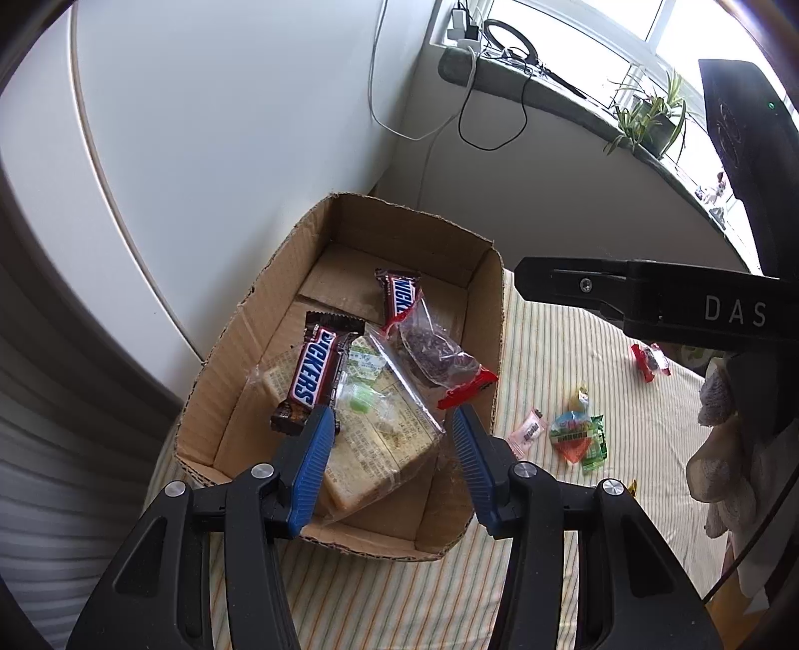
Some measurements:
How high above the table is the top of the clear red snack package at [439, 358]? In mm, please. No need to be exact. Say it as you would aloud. Fifty-nine millimetres
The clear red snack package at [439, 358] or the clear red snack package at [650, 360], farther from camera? The clear red snack package at [650, 360]
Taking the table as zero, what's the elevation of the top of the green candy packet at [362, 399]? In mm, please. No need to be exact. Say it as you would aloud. Fifty-six millimetres
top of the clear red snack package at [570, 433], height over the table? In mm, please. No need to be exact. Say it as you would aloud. Twenty-four millimetres
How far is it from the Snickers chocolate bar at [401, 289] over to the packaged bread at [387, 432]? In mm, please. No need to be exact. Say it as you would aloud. One hundred twenty-one millimetres
